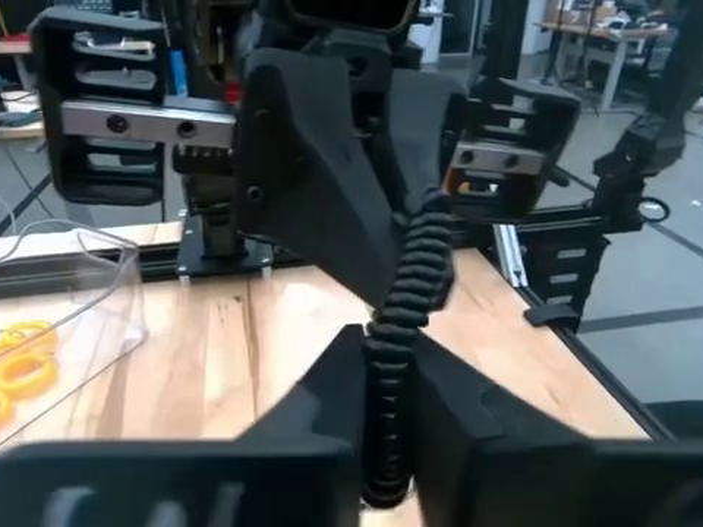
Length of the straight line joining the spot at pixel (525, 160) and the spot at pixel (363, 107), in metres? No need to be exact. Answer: Estimated: 0.07 m.
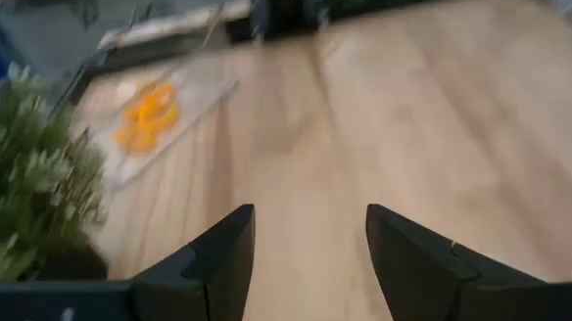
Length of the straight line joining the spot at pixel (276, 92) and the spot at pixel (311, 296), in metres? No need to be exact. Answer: Estimated: 0.27 m.
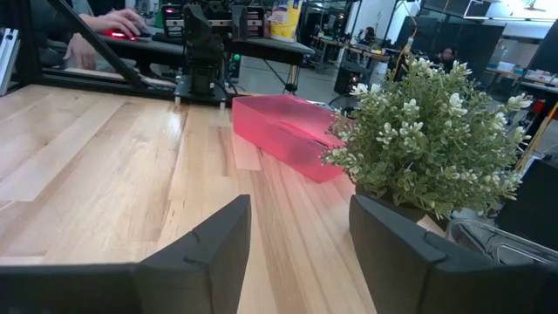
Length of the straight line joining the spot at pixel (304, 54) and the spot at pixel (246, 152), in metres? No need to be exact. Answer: Estimated: 0.67 m.
